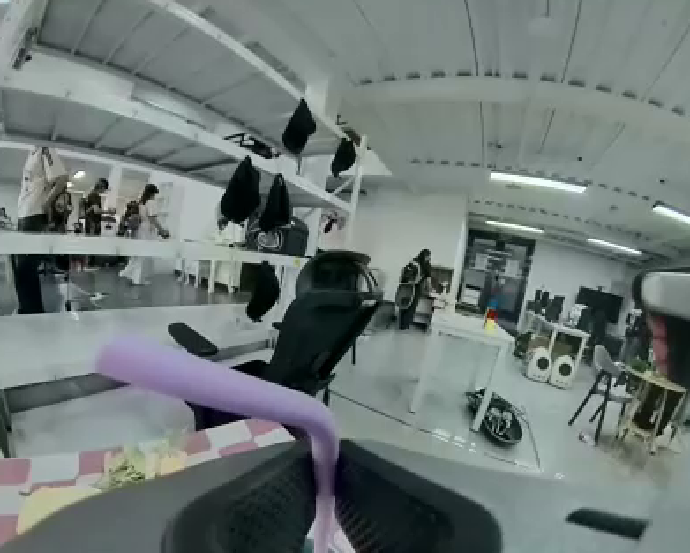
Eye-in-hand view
Query: Find the bent lilac plastic straw. Give the pixel, then the depth in cm. Write unknown for anything that's not in the picture.
Result: 214,389, 6 cm
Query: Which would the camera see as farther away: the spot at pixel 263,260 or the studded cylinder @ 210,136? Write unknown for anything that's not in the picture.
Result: unknown
Query: Which one is less deep in the scene, the spot at pixel 203,106 or the spot at pixel 339,75?
Result: the spot at pixel 203,106
Query: Is the camera closer to the spot at pixel 313,152 than to the spot at pixel 390,431?
Result: no
